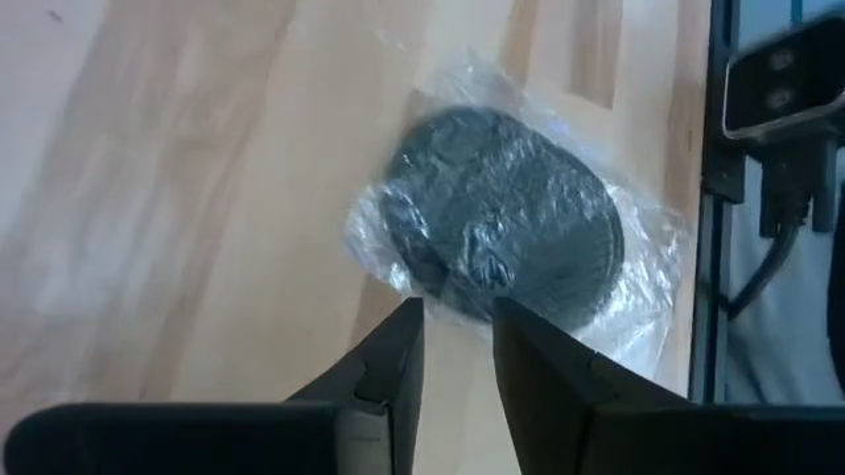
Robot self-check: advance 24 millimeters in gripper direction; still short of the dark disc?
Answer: yes
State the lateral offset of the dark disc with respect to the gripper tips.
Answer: 16 millimeters right
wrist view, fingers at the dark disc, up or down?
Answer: up
